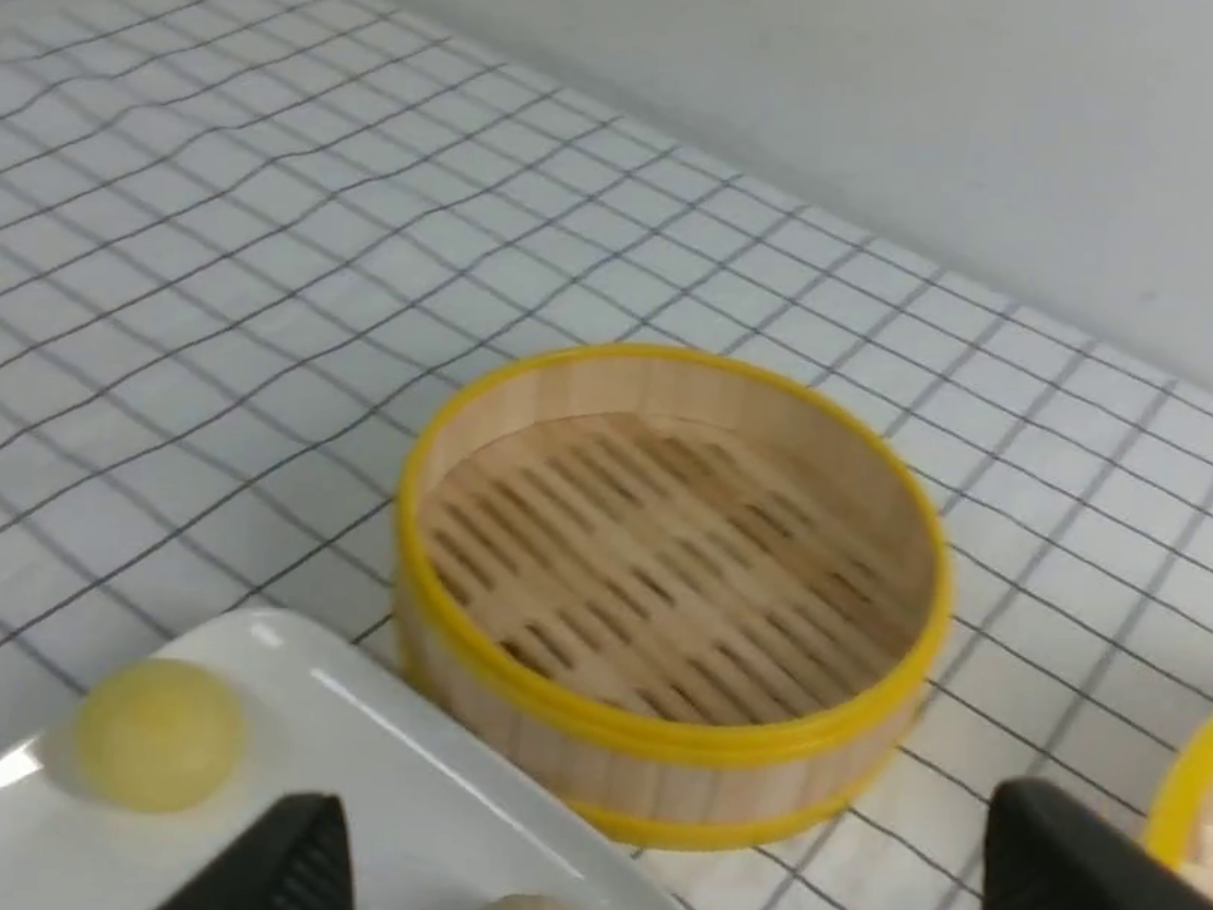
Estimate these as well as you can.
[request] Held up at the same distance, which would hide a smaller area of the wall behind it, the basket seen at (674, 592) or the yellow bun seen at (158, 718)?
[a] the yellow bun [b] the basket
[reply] [a] the yellow bun
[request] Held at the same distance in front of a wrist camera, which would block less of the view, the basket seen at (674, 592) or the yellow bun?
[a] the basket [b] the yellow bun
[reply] [b] the yellow bun
